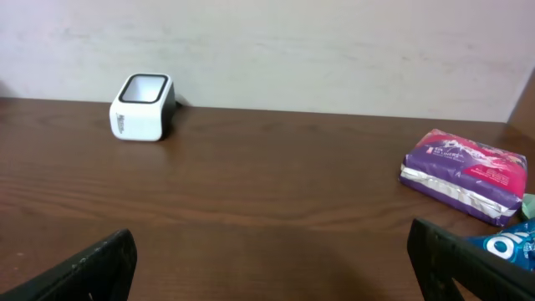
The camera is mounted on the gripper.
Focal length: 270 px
Operator: Am I closer to the blue Oreo pack near (512, 243) or to the purple pack near (471, 174)? Tell me briefly.
Robot: It would be the blue Oreo pack.
